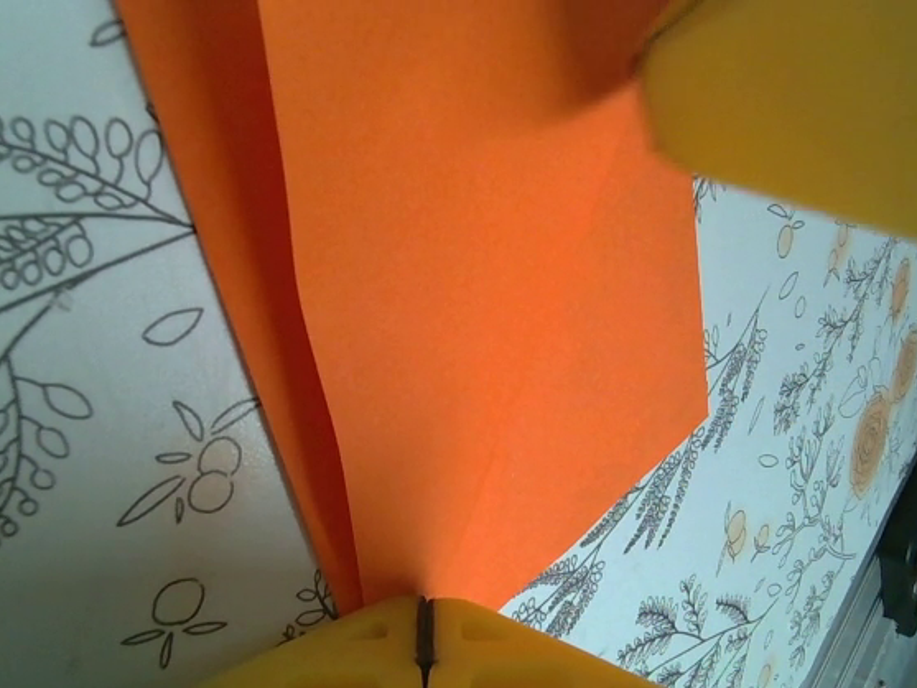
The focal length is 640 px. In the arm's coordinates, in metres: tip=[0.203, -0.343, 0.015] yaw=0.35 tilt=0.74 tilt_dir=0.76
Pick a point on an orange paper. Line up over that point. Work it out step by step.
Orange paper: pixel (491, 321)
Where the gripper would land: (412, 624)
Gap right in the picture ≈ 0.013 m
Gap up in the picture ≈ 0.044 m
Picture right, in the arm's axes = (cos(yaw), sin(yaw)) = (cos(0.35), sin(0.35)) = (0.939, 0.343)
Picture up, in the arm's axes = (-sin(yaw), cos(yaw)) = (-0.343, 0.939)
Move = gap right · picture right + gap up · picture up = 0.013 · (0.939, 0.343) + 0.044 · (-0.343, 0.939) = (-0.003, 0.046) m
Target = tip + move = (0.203, -0.343) + (-0.003, 0.046) = (0.200, -0.297) m
Length of the move = √((-0.003)² + 0.046²) = 0.046 m
Lined up before the move (within 0.02 m)? 0.046 ≥ 0.02, so no
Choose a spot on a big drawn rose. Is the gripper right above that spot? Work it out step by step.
Big drawn rose: pixel (871, 435)
Where the gripper would land: (412, 624)
Gap right in the picture ≈ 0.218 m
Gap up in the picture ≈ -0.009 m (measured in the arm's xy plane; from this camera angle, the point appears above the landing spot)
Picture right, in the arm's axes = (cos(yaw), sin(yaw)) = (cos(0.35), sin(0.35)) = (0.939, 0.343)
Picture up, in the arm's axes = (-sin(yaw), cos(yaw)) = (-0.343, 0.939)
Move = gap right · picture right + gap up · picture up = 0.218 · (0.939, 0.343) + (-0.009) · (-0.343, 0.939) = (0.208, 0.066) m
Target = tip + move = (0.203, -0.343) + (0.208, 0.066) = (0.411, -0.277) m
Length of the move = √(0.208² + 0.066²) = 0.218 m
Lined up (within 0.02 m)? 0.218 ≥ 0.02, so no
